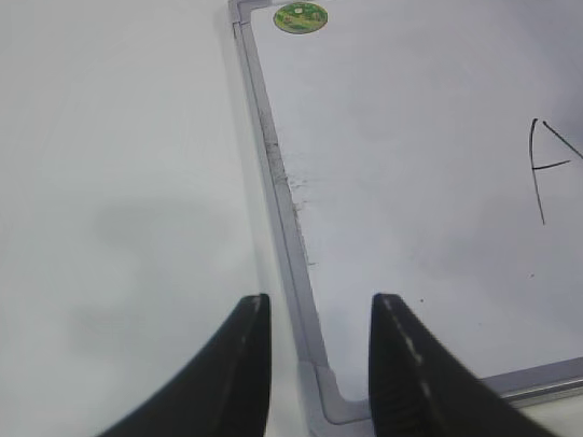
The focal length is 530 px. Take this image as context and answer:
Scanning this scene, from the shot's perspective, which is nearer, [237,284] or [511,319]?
[511,319]

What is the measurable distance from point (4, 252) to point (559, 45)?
0.50 meters

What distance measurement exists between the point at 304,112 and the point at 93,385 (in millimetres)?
260

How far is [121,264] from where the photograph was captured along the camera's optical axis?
37.3 centimetres

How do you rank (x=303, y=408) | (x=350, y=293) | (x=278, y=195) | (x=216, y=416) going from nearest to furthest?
(x=216, y=416) < (x=303, y=408) < (x=350, y=293) < (x=278, y=195)

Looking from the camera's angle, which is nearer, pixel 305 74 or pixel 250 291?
pixel 250 291

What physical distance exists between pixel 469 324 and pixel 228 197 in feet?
0.63

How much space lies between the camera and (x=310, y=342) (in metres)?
0.33

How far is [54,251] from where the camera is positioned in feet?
1.25

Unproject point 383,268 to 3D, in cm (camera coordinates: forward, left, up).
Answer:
(35.5, -6.1, -3.4)

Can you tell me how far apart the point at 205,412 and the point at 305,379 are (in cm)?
24.9

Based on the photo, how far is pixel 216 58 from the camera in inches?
19.77

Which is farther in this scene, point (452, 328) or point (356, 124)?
point (356, 124)

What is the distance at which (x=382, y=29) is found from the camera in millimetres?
514

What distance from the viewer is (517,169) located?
15.74 inches

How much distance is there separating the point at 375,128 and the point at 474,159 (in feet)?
0.27

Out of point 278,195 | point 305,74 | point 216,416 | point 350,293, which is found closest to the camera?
point 216,416

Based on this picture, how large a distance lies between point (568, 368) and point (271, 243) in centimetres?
20.0

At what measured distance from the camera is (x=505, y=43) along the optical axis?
491 mm

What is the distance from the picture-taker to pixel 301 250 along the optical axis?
0.37 meters

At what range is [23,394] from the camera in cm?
32.4

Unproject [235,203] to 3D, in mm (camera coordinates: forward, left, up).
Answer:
(399, 42, 11)

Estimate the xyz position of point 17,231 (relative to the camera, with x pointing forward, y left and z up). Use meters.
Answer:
(0.393, 0.196, -0.009)
